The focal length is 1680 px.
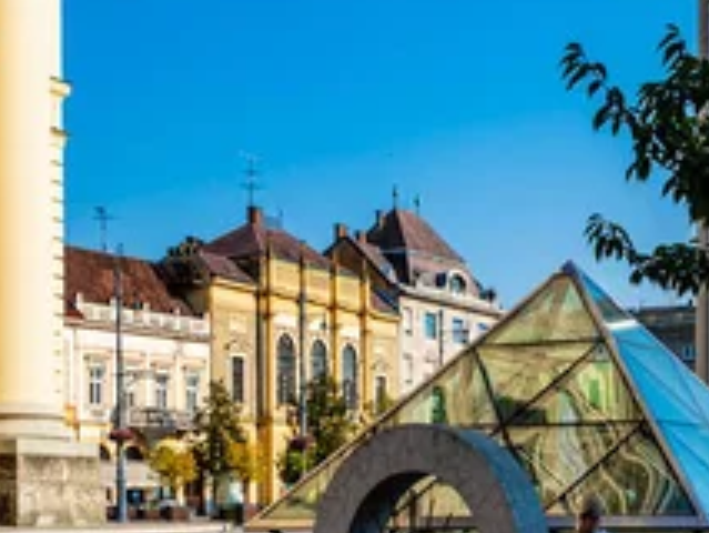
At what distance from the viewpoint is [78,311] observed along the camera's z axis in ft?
269

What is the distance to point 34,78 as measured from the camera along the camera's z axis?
31.1m

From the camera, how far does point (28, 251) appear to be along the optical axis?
30.9 m

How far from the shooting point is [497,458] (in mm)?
15183

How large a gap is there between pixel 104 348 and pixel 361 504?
67.7 meters

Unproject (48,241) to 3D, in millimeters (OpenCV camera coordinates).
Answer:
(-5489, -469, 31687)

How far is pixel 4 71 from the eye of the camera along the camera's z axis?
30.7m

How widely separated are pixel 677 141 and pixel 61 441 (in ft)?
80.4

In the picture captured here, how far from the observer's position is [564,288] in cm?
1914

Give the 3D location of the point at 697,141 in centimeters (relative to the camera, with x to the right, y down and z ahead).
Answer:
(150, -55, 724)

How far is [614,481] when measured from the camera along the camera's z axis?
1704 cm

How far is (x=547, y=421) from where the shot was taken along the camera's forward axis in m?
17.9

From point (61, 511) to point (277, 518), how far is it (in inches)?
474

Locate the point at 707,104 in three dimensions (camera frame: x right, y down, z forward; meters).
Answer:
(1.55, -0.71, 7.28)

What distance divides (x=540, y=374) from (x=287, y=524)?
3.18 m

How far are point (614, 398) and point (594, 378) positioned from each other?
1.21 feet

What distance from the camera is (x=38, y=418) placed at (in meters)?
30.4
